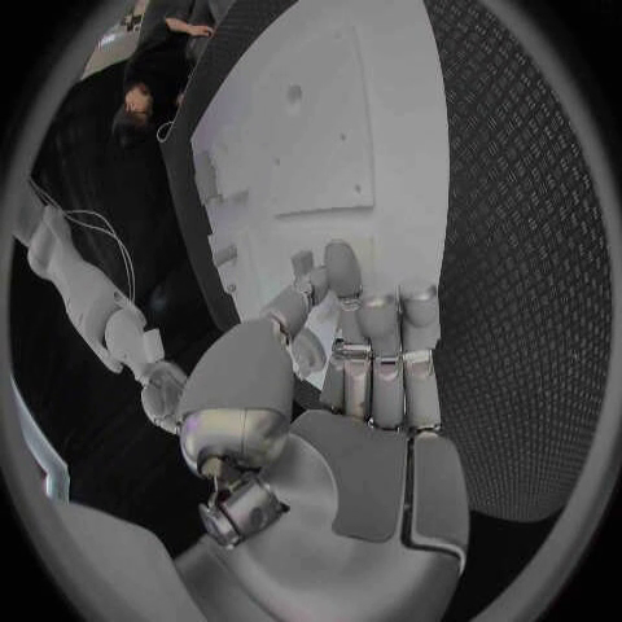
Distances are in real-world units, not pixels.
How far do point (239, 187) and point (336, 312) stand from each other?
16.1cm

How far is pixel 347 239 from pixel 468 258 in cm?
9.0

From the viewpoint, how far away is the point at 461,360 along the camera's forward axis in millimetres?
116

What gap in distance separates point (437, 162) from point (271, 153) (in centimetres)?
13.8

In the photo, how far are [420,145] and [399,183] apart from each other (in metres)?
0.02

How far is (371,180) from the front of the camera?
10.0cm

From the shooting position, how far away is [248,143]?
5.93 inches

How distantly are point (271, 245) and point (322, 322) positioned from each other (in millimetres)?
93

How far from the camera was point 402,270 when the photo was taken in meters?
0.12

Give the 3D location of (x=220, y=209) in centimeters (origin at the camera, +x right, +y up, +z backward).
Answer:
(-14.9, 13.2, -24.4)

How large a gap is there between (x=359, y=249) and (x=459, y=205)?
7.7 centimetres

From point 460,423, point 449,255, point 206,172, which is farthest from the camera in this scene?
point 206,172

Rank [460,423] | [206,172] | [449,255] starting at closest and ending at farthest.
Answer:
[449,255] → [460,423] → [206,172]

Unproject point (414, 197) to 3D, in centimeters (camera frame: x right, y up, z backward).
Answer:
(6.4, 5.8, -9.4)

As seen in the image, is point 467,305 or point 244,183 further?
point 244,183

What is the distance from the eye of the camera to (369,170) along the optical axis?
0.320ft

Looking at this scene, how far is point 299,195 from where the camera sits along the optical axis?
13.8cm

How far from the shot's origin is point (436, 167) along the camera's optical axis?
0.252 ft

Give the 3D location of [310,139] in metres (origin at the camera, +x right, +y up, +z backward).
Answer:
(-0.003, 0.104, -0.110)

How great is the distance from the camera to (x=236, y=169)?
0.17 meters

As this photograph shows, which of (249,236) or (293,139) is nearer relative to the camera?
(293,139)

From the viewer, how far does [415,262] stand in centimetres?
11.1
